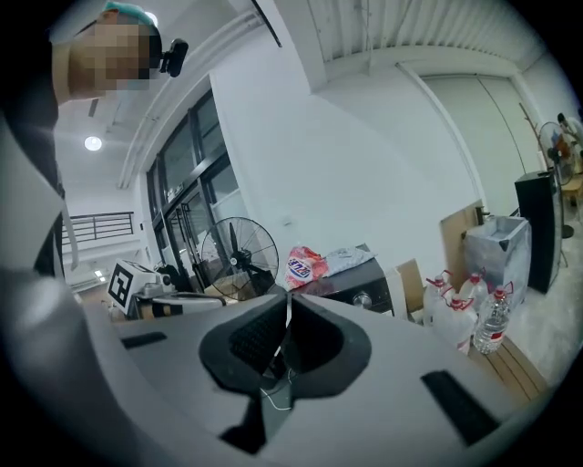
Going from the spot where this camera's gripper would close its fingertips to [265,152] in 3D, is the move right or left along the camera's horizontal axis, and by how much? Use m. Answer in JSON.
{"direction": "left", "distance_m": 0.253}

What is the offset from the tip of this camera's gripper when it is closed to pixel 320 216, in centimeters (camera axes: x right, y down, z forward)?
(28.6, -15.3, 113.4)

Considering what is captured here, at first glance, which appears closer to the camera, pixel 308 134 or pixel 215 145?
pixel 308 134

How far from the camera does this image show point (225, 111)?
5.014 feet

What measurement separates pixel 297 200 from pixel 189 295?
1.197 meters

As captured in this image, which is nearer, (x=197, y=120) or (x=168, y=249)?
(x=197, y=120)

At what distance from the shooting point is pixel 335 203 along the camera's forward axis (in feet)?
3.867

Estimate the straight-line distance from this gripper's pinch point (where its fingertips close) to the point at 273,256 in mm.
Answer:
1100

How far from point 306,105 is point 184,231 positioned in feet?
10.102

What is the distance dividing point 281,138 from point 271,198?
647 mm

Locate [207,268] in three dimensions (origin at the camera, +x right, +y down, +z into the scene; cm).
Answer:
(-160.8, 80.2, 239.2)

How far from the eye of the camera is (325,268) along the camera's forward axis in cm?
66.7

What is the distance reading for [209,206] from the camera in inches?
85.11

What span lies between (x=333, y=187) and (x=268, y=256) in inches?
33.63

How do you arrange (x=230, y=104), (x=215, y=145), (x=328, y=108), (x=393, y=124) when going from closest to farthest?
(x=393, y=124), (x=328, y=108), (x=230, y=104), (x=215, y=145)

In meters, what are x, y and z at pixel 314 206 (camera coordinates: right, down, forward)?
(0.230, -0.193, 1.248)

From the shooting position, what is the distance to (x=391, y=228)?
1.022 m

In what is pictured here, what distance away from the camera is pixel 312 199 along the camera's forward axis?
124.7cm

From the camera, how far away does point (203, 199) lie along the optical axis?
2128mm

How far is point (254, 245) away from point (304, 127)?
1263 millimetres

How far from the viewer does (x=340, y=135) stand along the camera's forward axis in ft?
3.583

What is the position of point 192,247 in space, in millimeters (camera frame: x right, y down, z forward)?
(-1955, 406, 2424)

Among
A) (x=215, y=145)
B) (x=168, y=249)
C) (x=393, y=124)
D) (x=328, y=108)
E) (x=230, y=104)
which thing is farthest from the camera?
(x=168, y=249)

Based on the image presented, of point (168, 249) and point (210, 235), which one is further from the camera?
point (168, 249)

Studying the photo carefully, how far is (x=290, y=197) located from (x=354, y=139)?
0.819m

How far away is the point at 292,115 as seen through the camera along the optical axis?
1219mm

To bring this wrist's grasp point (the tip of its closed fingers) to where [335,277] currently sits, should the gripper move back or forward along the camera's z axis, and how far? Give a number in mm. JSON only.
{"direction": "forward", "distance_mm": 472}
